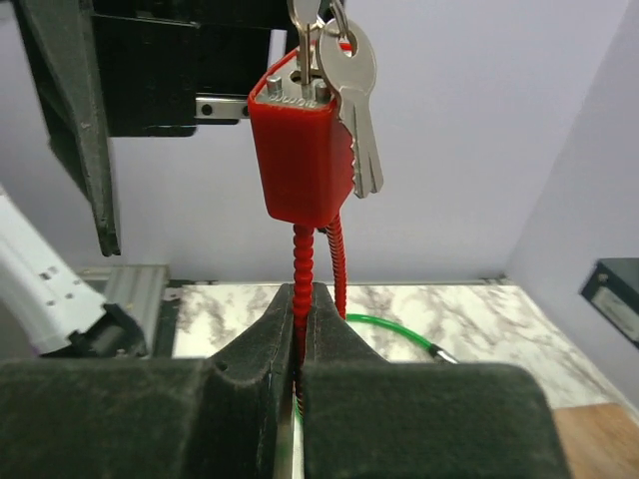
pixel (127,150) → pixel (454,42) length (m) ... 0.534
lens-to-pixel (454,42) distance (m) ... 0.606
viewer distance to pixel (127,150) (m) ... 0.597
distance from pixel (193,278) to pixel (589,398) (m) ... 0.716
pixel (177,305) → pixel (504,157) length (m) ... 0.658
